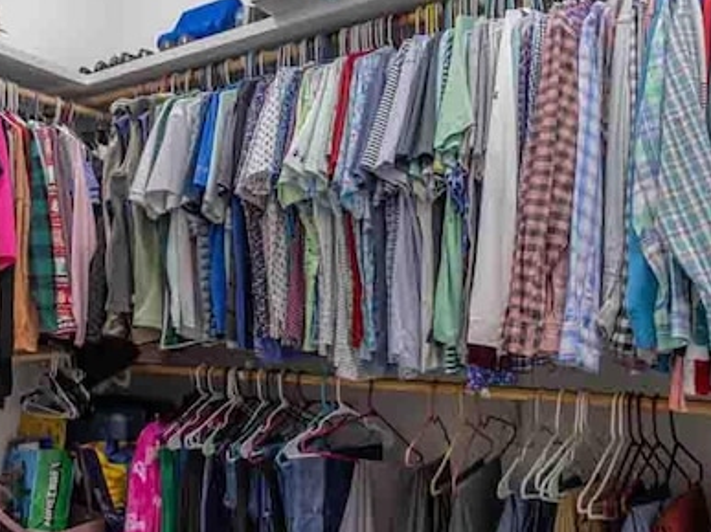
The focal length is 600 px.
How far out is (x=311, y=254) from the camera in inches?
57.1

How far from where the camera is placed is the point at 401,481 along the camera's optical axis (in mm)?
1613

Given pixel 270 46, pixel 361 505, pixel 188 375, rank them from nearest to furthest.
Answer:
pixel 361 505 → pixel 270 46 → pixel 188 375

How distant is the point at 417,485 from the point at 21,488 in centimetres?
150

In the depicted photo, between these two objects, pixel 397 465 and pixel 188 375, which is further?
pixel 188 375

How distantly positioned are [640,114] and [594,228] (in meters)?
0.21

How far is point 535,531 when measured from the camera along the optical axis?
4.30 feet

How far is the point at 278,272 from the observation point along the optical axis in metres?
1.49

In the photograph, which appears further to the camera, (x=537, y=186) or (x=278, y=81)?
(x=278, y=81)

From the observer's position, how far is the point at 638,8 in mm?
1117

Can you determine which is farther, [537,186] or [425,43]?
[425,43]

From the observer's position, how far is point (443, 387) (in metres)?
1.59

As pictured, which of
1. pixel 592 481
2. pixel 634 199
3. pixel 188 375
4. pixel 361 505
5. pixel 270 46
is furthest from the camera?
pixel 188 375

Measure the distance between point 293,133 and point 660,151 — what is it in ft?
2.73

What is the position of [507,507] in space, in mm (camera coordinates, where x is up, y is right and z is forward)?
(-561, 355, 1336)

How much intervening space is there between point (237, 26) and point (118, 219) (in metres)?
0.68

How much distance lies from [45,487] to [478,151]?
1.88m

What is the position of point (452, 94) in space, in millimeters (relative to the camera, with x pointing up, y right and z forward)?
(346, 200, 1235)

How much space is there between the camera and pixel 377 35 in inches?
63.9

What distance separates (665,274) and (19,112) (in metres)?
2.08

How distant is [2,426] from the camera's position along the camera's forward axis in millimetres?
2355

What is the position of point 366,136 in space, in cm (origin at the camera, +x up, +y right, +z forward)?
(28, 3, 133)

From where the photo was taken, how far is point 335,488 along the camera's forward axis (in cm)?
163
